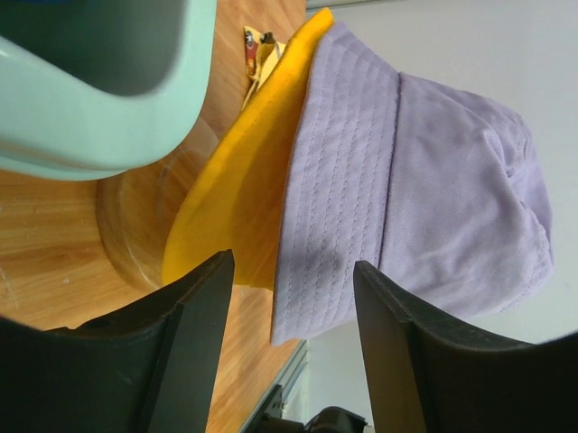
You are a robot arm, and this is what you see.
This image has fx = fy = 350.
what's the real distance the spot at pixel (257, 403) to the spot at pixel (542, 316)
Answer in cm.
56.8
The spot at pixel (108, 168) vs the spot at pixel (132, 271), which is nearer the lens?
spot at pixel (108, 168)
Find the depth of the spot at pixel (542, 316). Answer in cm.
68.0
Which object lies further away from the lens, the spot at pixel (459, 297) or the spot at pixel (545, 116)?
spot at pixel (545, 116)
which one closer to camera, the spot at pixel (257, 403) or the spot at pixel (69, 416)?
spot at pixel (69, 416)
